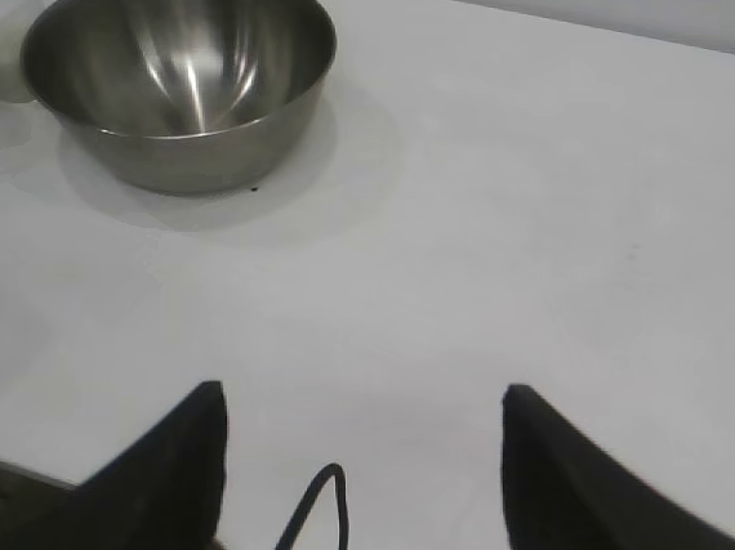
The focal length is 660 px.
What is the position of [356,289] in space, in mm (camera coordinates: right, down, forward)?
(-7, 9, 418)

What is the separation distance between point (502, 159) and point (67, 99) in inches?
12.43

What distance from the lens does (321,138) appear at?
0.512m

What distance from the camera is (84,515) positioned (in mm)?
78

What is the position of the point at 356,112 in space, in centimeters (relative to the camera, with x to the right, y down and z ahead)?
(-0.9, -13.2, 53.4)

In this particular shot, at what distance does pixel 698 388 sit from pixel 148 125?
418 mm

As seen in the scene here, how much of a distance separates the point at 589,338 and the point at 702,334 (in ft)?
0.228

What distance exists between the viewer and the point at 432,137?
20.39 inches

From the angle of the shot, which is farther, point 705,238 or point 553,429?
point 705,238

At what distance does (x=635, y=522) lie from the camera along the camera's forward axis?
78 millimetres

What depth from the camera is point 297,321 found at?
1.315ft

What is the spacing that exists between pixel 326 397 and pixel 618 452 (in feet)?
0.518

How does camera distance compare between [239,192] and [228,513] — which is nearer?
[228,513]

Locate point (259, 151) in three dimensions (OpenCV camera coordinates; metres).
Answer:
(-0.071, -0.082, 0.436)

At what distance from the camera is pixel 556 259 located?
1.443 ft

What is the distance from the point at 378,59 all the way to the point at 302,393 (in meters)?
0.338

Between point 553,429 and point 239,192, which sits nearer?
point 553,429

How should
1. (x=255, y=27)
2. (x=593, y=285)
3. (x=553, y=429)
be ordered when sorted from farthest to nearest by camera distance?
(x=255, y=27), (x=593, y=285), (x=553, y=429)

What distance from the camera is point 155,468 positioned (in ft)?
0.294

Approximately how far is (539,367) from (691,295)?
12.0 cm

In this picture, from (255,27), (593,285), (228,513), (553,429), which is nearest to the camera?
(553,429)

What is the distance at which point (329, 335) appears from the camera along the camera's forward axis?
39.5 centimetres

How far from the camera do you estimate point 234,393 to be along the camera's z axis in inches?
14.52
